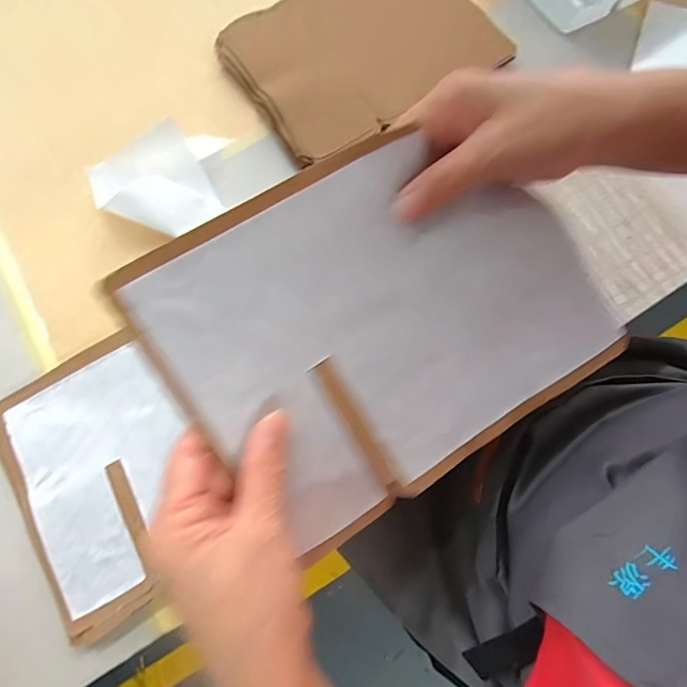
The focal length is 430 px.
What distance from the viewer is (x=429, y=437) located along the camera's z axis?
263 mm

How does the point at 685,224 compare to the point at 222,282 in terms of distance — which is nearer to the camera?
the point at 222,282

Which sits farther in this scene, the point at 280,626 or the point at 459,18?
the point at 459,18

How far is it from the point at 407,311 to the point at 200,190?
26.9 cm

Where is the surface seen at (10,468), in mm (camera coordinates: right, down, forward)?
(-275, 103, 352)

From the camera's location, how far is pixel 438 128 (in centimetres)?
24.1

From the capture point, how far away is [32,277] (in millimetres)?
401

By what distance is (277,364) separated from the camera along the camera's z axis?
23.6 cm

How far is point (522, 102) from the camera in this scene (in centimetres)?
22.1

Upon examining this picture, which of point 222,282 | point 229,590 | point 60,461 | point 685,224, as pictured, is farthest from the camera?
point 685,224

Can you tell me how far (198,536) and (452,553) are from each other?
1.031ft

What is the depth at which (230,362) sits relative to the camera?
0.741 ft

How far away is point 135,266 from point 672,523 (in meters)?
0.318

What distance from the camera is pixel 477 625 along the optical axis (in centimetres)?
38.7

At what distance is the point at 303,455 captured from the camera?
0.249 metres

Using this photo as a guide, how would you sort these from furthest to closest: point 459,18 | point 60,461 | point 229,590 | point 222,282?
point 459,18
point 60,461
point 222,282
point 229,590

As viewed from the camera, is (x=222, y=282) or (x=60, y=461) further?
(x=60, y=461)

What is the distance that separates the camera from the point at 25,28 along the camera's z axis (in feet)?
1.527

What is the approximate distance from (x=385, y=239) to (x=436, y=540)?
1.090ft

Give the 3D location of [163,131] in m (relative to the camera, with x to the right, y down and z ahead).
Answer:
(-0.181, -0.214, 0.428)

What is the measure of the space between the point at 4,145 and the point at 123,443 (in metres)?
0.352

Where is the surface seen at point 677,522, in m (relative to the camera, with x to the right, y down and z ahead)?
(0.186, 0.100, 0.244)

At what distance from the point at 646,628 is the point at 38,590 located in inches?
16.03
